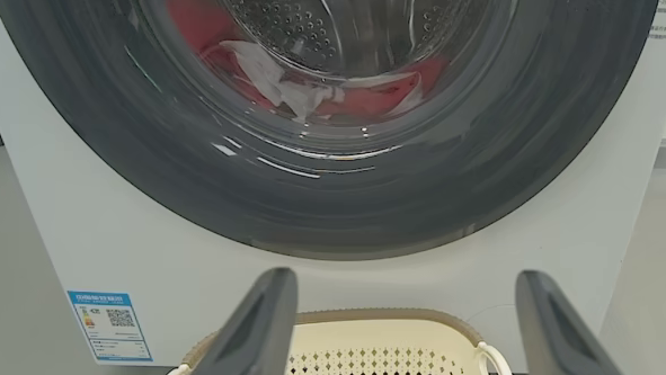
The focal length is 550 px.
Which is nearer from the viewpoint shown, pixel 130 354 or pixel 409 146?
pixel 409 146

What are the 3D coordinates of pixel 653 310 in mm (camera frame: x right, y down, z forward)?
(438, 167, 684)

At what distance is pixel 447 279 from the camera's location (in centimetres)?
49.3

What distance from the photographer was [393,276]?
0.50 meters

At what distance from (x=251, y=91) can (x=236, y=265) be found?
0.16 meters

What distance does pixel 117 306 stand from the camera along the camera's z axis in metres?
0.55

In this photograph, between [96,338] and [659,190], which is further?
[659,190]

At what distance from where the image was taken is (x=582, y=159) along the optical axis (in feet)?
1.34

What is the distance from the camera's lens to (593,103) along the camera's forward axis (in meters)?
0.35

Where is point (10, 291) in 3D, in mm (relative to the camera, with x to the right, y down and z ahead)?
(-382, 125, 700)

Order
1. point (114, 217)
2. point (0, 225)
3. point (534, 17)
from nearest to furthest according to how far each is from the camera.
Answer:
point (534, 17) → point (114, 217) → point (0, 225)

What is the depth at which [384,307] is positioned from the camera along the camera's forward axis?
519 mm

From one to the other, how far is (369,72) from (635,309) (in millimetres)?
528

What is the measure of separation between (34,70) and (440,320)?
0.35m

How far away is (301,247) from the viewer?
0.43 meters

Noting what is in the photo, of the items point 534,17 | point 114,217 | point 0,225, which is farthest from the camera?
point 0,225

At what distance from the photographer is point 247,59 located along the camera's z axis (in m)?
0.44

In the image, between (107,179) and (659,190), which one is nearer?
(107,179)

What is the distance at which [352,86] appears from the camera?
434 mm

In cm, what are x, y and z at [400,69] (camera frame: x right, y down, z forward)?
(5.2, -9.0, 41.9)

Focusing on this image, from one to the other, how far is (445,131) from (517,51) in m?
0.07

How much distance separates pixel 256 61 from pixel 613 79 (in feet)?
0.86

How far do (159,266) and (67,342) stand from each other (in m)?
0.20
